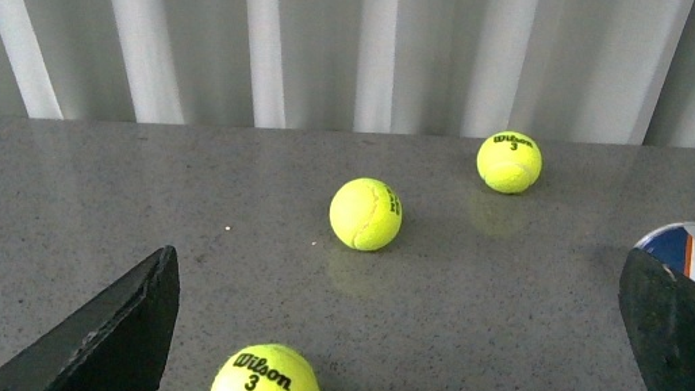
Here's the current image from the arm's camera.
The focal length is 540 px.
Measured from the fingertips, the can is 363 millimeters away.
